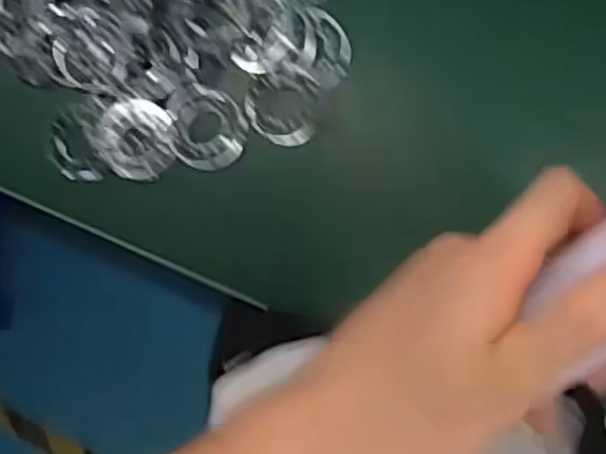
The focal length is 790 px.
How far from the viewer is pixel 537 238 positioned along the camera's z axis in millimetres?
265

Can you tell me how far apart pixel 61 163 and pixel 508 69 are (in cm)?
46.7

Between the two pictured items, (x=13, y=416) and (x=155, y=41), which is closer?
(x=155, y=41)

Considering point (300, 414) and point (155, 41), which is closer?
point (300, 414)

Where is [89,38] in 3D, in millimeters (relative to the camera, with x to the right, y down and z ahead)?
(-165, -146, 605)

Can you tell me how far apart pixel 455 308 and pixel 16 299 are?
1300 millimetres

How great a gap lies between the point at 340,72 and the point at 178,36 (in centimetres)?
12.7

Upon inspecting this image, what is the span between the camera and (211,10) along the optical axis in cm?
59.4

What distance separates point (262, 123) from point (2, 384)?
3.383 feet

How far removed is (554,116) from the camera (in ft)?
2.702

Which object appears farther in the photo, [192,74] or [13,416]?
[13,416]

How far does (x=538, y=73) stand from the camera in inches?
32.09

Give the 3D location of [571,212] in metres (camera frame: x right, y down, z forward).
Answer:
(0.091, -0.005, 0.271)

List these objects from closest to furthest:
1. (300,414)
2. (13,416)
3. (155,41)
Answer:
(300,414) → (155,41) → (13,416)

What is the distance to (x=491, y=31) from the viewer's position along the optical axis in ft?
2.682

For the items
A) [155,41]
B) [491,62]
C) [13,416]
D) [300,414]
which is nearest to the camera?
[300,414]

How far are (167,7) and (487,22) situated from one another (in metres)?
0.366

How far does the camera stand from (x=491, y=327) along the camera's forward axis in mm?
248

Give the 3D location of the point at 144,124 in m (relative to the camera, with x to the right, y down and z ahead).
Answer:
(-0.124, -0.080, 0.611)

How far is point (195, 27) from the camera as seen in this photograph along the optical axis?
0.599 metres

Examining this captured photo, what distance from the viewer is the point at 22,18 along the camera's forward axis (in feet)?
2.029

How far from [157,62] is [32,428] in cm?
105.8

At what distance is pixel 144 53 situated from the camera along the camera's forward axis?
0.604 m
